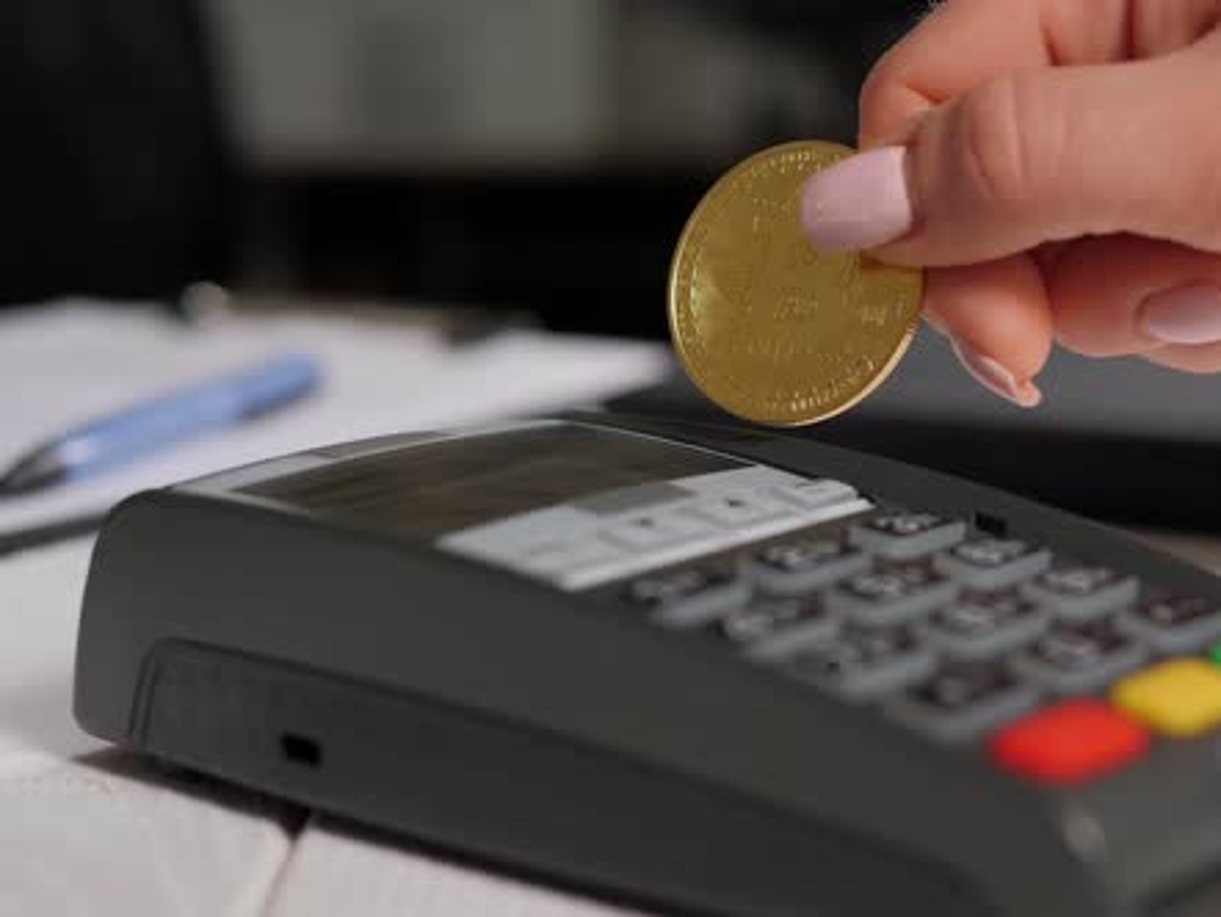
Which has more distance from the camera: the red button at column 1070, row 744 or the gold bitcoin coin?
The gold bitcoin coin.
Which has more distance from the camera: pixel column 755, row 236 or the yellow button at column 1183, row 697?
Pixel column 755, row 236.
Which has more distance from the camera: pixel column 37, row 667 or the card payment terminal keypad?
Pixel column 37, row 667.
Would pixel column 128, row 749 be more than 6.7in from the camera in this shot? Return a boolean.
True
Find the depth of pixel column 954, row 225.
About 14.3in.
